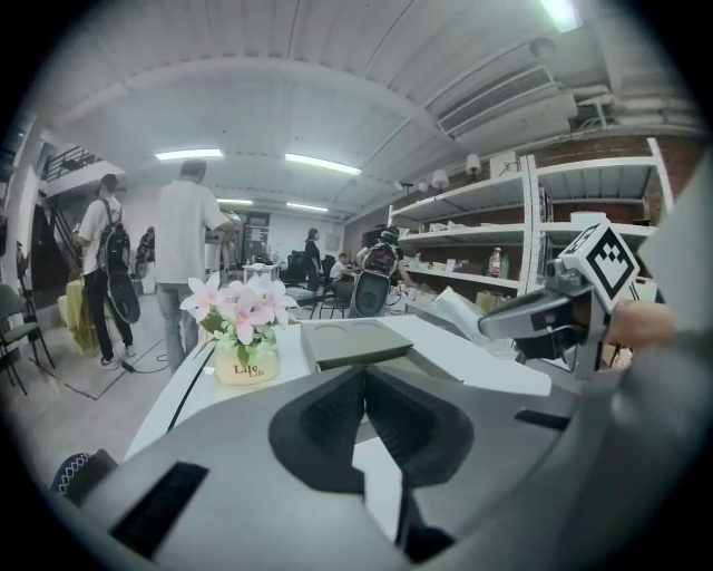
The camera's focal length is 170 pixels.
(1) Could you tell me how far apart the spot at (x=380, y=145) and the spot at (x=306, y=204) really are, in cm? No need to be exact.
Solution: 296 cm
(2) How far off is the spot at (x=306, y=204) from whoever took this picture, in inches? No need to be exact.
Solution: I'd estimate 174 in.
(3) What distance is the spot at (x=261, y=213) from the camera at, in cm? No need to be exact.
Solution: Depth: 486 cm.
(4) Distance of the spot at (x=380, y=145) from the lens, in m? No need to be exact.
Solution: About 2.08 m from the camera.
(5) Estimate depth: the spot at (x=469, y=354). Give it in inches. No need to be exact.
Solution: It's 17 in away.
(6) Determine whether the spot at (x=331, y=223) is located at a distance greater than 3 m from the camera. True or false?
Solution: true
